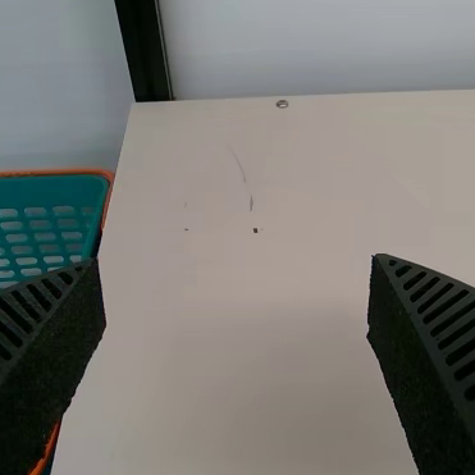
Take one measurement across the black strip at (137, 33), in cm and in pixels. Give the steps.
Actual size ≈ 4.1 cm
Endpoints: (121, 36), (161, 30)
Size in pixels = sqrt((161 - 121)^2 + (36 - 30)^2) = 40 px
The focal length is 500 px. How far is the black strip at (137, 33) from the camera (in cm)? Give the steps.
Distance from the camera = focal length * actual size / size in pixels = 500 * 4.1 / 40 = 51.2 cm
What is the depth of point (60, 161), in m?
0.673
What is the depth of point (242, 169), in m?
0.475
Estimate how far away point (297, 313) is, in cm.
36.2
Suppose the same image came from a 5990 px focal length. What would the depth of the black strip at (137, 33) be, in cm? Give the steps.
Distance from the camera = focal length * actual size / size in pixels = 5990 * 4.1 / 40 = 614.0 cm
